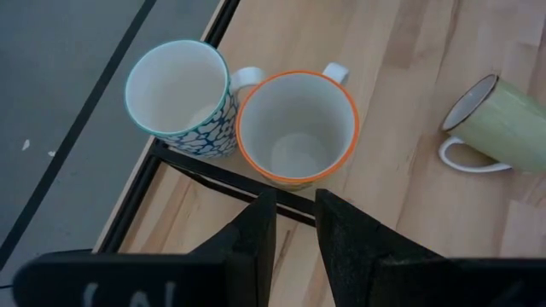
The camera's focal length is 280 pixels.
Q1. Under 330 millimeters from my fingertips to the blue-patterned mug at (x=182, y=89)? Yes or no?
A1. yes

Q2. I need to line up with the handle at (x=336, y=71). How far sideways?
A2. 37 millimeters right

Q3. Find how much the handle at (x=336, y=71) is above or below the end effector axis, per the wrist camera.
A3. 45 millimeters up

